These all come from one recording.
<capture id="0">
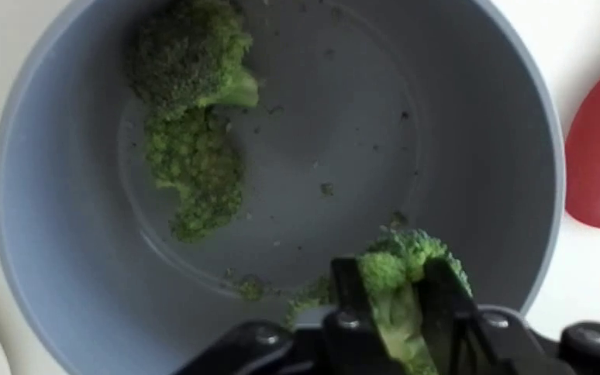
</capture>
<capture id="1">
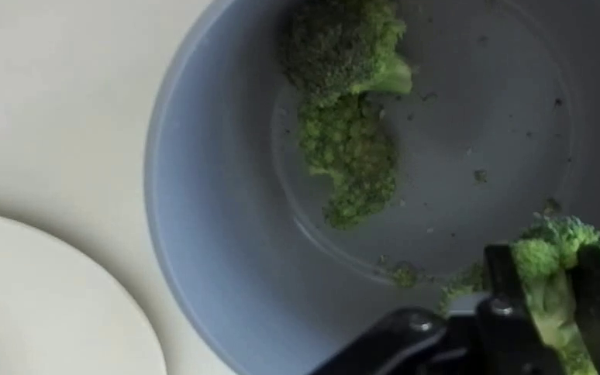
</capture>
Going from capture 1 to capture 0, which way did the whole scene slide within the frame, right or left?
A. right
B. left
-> B.
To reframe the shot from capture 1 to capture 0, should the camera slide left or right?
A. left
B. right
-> B.
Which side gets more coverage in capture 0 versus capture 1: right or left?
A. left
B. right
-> B.
